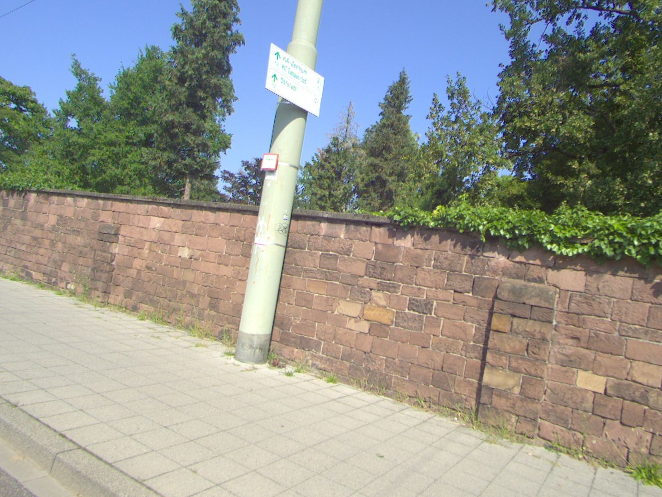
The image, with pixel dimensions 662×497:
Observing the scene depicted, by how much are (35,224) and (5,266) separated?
144cm

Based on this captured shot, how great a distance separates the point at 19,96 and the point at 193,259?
4552 centimetres

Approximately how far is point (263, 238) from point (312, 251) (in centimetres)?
66

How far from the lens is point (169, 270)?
25.1ft

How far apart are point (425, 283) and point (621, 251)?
191 centimetres

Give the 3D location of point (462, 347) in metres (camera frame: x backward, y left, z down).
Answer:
(-4.80, -1.37, 0.99)

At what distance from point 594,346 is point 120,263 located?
7.51 m

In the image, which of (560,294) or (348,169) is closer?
(560,294)

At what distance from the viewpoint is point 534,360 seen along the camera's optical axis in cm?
431

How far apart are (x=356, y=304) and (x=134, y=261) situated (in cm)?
456

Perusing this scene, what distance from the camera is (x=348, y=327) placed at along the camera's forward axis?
560 centimetres

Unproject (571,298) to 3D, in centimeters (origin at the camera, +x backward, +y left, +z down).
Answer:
(-431, -227, 45)

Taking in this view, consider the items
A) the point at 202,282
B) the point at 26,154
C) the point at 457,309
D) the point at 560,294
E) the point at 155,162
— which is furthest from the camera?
the point at 26,154

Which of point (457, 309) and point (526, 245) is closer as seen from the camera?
point (526, 245)

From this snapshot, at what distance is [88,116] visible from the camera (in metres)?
38.1

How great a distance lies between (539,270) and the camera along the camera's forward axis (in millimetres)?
4478

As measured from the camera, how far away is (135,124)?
3744 centimetres

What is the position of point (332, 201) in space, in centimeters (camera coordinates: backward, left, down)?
(-2619, -11, -251)

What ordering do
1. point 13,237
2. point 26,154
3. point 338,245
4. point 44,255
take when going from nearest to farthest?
point 338,245 < point 44,255 < point 13,237 < point 26,154

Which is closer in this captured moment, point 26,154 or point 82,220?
point 82,220

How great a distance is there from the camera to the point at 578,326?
4.25 meters

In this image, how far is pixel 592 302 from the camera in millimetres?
4208

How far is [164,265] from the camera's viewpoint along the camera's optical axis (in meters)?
7.78
